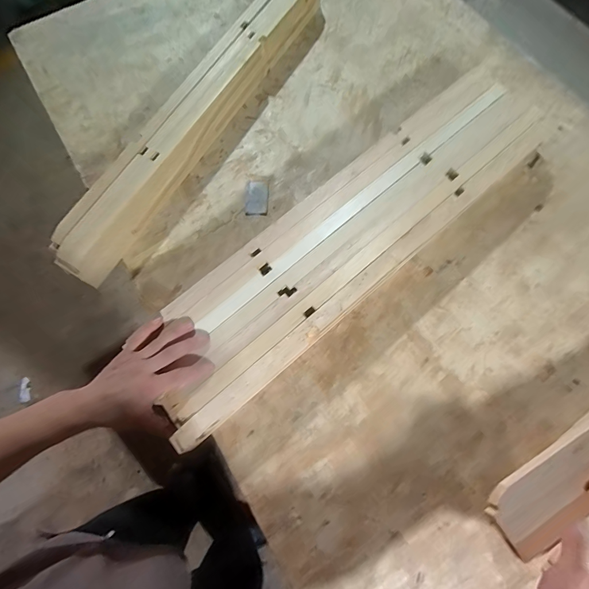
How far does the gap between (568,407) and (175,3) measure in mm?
1220

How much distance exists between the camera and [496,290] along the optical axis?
1.989ft

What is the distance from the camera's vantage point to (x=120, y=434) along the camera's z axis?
53.68 inches

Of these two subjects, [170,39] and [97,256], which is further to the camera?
[170,39]

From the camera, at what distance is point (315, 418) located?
54.5 cm

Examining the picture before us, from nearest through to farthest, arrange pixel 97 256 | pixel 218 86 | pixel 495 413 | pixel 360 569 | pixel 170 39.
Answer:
pixel 360 569 → pixel 495 413 → pixel 97 256 → pixel 218 86 → pixel 170 39

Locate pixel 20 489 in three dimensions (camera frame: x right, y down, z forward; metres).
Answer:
(-1.076, 0.765, 1.379)

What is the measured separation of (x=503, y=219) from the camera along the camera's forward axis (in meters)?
0.66

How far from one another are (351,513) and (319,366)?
211mm

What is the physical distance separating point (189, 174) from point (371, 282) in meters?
0.43

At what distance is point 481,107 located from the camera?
0.64 metres

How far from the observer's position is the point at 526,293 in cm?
60.5

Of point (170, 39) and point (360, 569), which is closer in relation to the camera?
point (360, 569)

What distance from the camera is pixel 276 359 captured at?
0.50 m

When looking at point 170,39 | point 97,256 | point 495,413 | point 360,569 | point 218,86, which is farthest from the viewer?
point 170,39

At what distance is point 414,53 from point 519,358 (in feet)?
2.29

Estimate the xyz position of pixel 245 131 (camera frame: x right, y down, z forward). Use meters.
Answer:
(-0.103, -0.345, 0.745)

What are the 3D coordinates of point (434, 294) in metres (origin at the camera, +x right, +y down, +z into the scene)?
(0.241, 0.000, 0.606)

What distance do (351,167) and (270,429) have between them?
1.475ft

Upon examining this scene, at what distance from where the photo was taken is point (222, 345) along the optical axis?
511 millimetres

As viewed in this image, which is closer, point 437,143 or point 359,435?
point 359,435

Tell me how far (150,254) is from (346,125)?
0.48 m

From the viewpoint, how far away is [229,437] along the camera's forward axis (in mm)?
540
